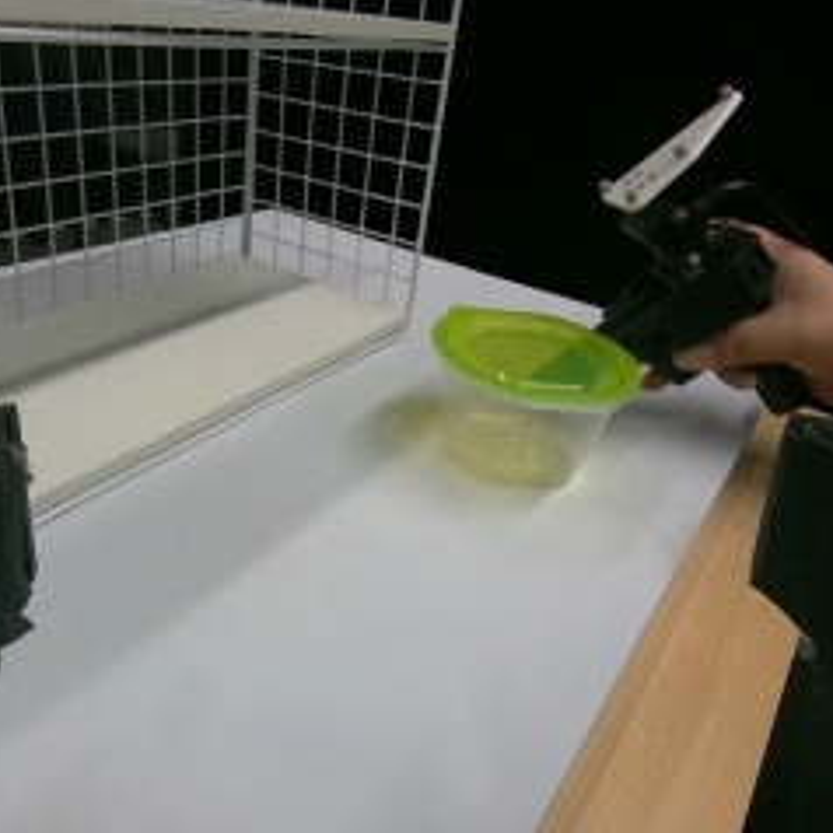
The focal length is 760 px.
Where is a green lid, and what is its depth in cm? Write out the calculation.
Position in the image: (540, 358)
Endpoints: (440, 349), (639, 369)
Apparent span = √((639 − 440)² + (369 − 349)²) = 200 px
Physical span ≈ 10.6 cm
Distance = focal length × physical span / apparent span = 760 × 10.6 / 200 = 40.3 cm
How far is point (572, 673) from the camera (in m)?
0.28
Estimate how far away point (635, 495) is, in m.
0.39
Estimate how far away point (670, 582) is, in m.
0.34
